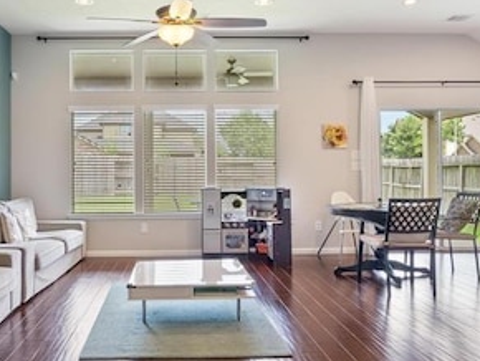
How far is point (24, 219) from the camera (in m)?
5.266
